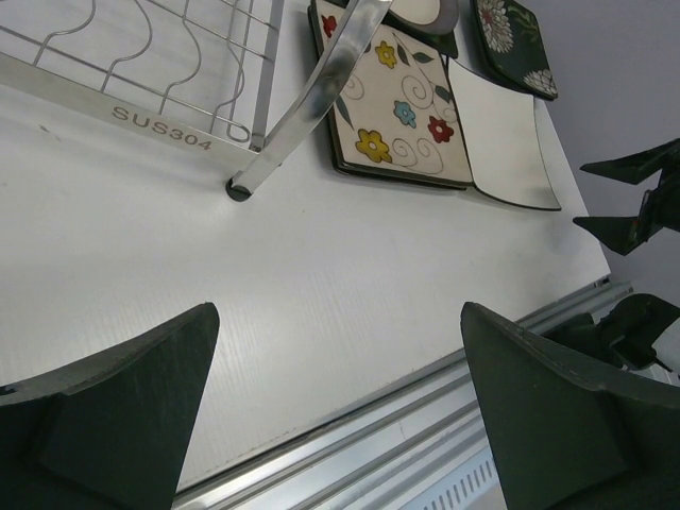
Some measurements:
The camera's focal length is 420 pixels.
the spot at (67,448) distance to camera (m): 0.069
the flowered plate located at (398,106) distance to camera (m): 0.502
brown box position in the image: not in frame
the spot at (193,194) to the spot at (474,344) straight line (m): 0.284
